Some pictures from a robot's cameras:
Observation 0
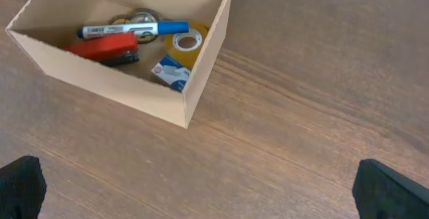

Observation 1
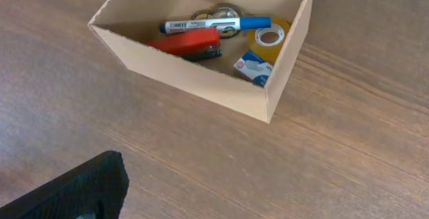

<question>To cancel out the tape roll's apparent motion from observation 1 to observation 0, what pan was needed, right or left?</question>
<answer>left</answer>
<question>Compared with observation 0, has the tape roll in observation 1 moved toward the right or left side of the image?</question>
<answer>right</answer>
